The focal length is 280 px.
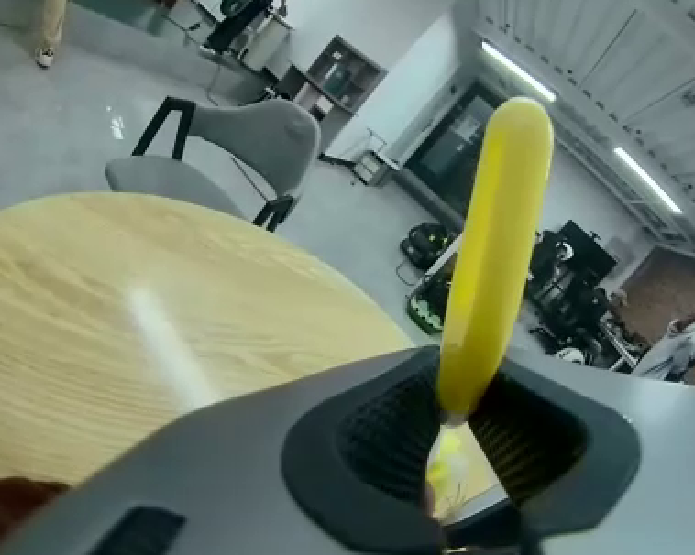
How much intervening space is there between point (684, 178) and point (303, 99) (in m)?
4.98

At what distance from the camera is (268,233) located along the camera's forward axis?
458mm

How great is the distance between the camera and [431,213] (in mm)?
4354

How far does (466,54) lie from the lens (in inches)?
118.73

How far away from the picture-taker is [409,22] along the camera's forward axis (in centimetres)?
231.6

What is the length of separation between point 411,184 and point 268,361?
14.807ft

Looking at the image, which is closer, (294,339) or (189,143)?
(294,339)

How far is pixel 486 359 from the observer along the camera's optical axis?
7.7 centimetres

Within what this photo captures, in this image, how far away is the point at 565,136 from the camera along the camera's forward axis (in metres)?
3.04

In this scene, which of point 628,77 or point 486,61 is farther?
point 486,61

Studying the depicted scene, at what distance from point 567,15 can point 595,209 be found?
3213 mm

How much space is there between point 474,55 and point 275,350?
15.957ft

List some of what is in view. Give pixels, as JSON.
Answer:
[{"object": "brush", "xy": [494, 237]}]

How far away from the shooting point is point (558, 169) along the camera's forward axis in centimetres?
330.9

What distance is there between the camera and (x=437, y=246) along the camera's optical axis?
257.0 centimetres

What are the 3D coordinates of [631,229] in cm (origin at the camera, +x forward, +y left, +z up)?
(299.5, -465.4, 56.4)

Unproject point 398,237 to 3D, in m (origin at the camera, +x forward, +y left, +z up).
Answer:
(3.030, -0.553, 0.439)

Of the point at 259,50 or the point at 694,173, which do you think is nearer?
the point at 694,173
